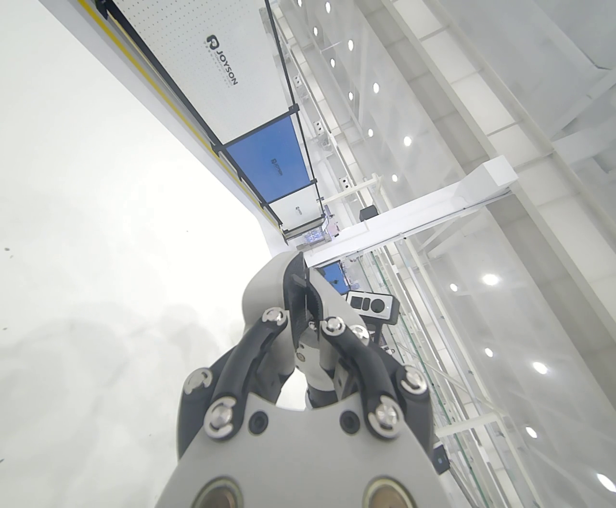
distance from camera to the spot at column 291, row 266 = 0.12 m
distance from camera to the spot at column 477, row 65 = 2.79 m
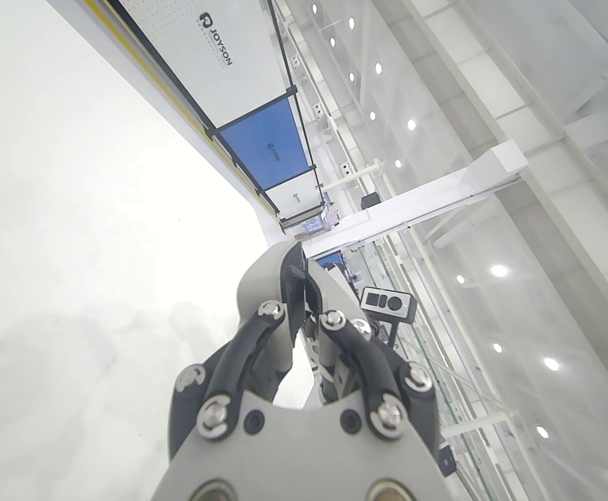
distance from camera to the spot at column 527, row 420 = 3.64 m
distance from camera to the spot at column 47, row 198 = 0.16 m
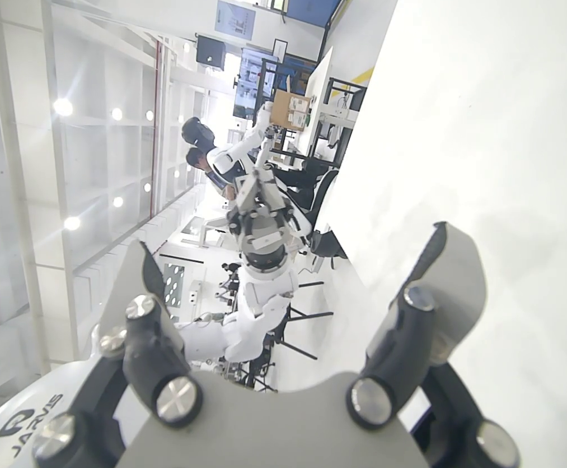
distance from camera to the spot at column 187, row 111 = 5.09 m
distance from camera to the spot at column 24, row 182 = 2.96 m
